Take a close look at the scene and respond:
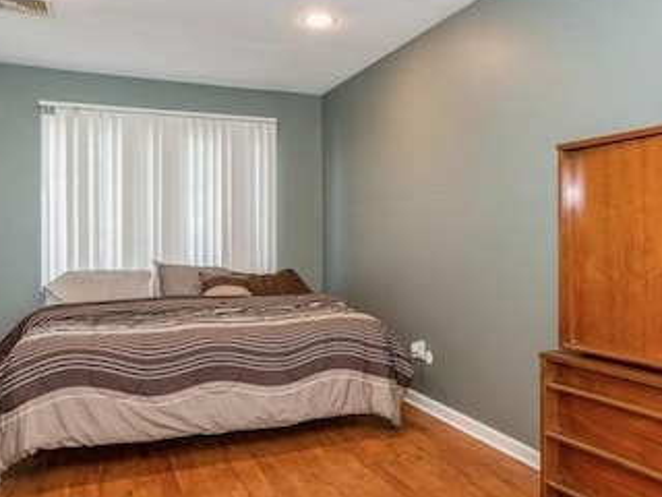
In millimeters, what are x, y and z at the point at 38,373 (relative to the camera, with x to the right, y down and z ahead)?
(-1354, 586, 3202)

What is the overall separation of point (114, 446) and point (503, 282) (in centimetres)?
233

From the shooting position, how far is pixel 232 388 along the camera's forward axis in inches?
138

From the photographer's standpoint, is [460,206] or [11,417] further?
[460,206]

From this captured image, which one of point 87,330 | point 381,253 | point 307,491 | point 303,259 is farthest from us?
point 303,259

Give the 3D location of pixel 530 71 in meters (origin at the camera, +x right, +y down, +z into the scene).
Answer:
(0.99, -0.88, 3.12)

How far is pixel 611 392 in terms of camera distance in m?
1.89

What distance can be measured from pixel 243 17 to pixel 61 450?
2.64 meters

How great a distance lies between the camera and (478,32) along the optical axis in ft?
11.6

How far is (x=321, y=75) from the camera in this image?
5290 millimetres

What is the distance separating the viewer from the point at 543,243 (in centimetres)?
301

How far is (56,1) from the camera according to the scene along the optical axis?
3741 millimetres

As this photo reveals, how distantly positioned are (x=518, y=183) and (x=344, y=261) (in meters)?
2.49

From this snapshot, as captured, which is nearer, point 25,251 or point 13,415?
point 13,415

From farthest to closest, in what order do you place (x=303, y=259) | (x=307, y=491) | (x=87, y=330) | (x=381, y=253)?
(x=303, y=259)
(x=381, y=253)
(x=87, y=330)
(x=307, y=491)

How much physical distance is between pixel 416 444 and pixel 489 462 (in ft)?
1.54

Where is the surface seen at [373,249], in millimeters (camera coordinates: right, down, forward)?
(343, 7, 4984)

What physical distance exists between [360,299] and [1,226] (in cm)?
276

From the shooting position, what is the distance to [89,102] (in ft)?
17.5

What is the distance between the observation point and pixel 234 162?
569 cm

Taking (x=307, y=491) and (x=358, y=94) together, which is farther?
(x=358, y=94)

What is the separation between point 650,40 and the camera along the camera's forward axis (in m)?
2.42

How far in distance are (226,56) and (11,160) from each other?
1827 millimetres
